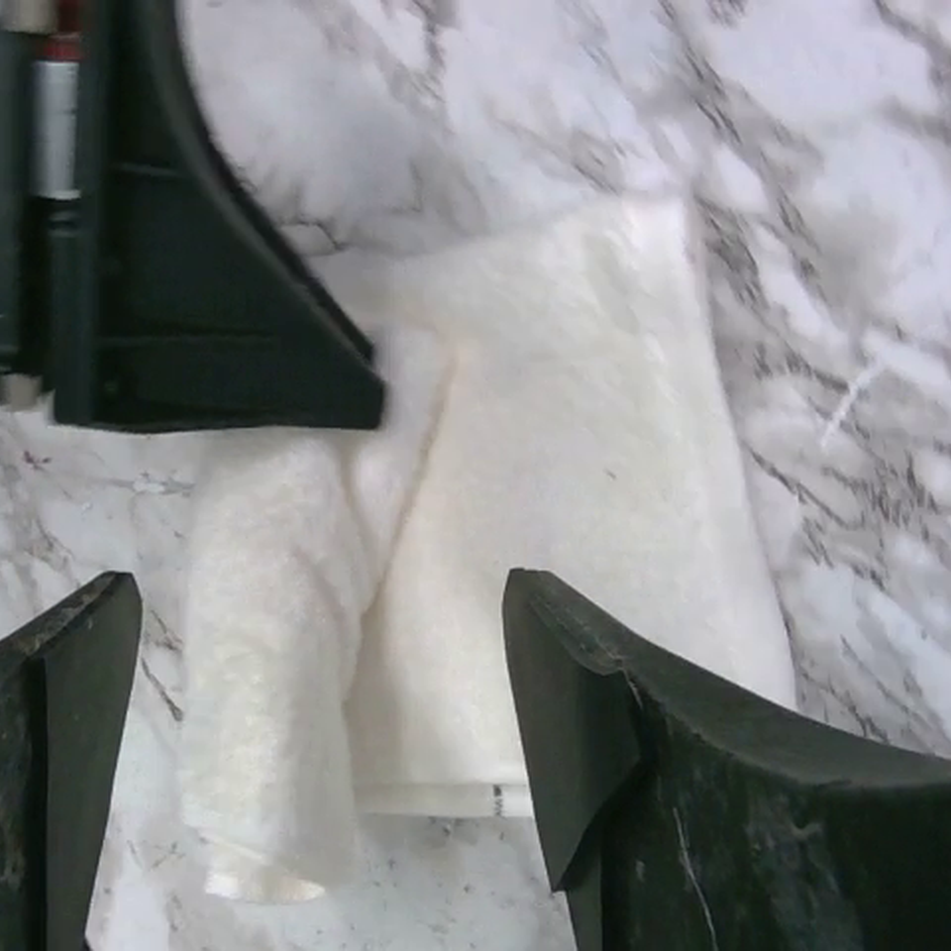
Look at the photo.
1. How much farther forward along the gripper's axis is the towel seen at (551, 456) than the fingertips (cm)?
About 7.8 cm, forward only.
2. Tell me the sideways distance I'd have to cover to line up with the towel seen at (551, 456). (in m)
That's 0.061 m to the right.
